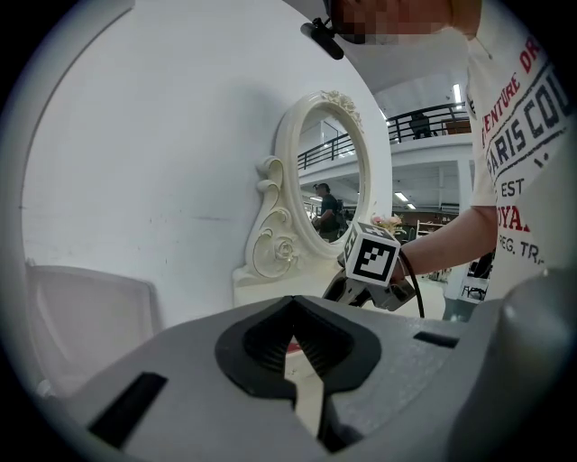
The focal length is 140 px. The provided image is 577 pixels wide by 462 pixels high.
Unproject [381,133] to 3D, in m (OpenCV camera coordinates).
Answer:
(0.706, -0.733, 0.790)

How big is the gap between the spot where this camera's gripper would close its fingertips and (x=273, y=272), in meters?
0.258

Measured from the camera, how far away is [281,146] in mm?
338

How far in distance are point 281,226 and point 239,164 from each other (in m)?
0.197

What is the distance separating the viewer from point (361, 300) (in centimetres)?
19.5

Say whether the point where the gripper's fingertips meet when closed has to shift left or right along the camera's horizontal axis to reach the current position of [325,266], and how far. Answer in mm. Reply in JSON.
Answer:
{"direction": "right", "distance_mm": 131}

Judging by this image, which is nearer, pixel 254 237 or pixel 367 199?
pixel 254 237

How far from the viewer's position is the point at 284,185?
344mm

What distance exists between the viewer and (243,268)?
33.2 centimetres

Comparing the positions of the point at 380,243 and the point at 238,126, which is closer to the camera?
the point at 380,243

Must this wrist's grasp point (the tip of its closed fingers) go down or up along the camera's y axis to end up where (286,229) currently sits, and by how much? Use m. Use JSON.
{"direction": "up", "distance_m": 0.055}

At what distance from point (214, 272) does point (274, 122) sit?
1.512 feet

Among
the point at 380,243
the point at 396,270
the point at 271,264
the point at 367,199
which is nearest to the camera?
the point at 380,243

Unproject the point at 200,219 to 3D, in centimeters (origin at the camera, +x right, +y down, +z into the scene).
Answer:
(-20.3, -2.4, 28.2)

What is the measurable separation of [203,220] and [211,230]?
0.030 meters

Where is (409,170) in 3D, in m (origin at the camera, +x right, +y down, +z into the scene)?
(2.722, -1.359, 2.330)

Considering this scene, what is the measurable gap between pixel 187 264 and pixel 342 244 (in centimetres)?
53.3

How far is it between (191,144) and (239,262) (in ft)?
1.026

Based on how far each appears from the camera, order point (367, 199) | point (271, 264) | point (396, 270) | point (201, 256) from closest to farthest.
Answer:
point (396, 270)
point (201, 256)
point (271, 264)
point (367, 199)

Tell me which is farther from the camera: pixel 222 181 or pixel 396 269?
pixel 222 181

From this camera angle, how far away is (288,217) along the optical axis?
0.361 metres

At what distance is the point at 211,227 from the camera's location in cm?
29.7

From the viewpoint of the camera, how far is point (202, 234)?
0.942 feet

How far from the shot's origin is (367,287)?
0.581ft

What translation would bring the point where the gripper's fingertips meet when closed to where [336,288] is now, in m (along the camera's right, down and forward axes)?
(0.091, 0.067, 0.152)

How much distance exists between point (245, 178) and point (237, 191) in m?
0.042

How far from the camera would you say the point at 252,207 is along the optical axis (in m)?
0.348
